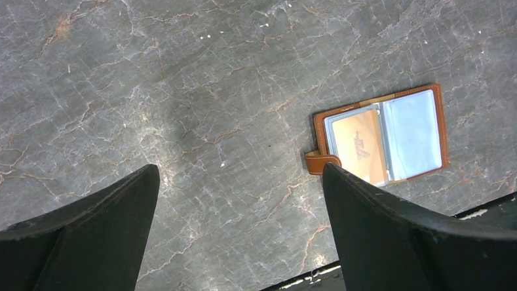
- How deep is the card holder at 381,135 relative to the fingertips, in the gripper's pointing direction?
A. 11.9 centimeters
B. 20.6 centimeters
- A
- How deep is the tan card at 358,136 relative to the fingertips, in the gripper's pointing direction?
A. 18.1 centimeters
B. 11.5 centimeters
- B
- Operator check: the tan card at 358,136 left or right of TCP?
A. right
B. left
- A
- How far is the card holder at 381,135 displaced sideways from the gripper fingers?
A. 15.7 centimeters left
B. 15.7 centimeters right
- B
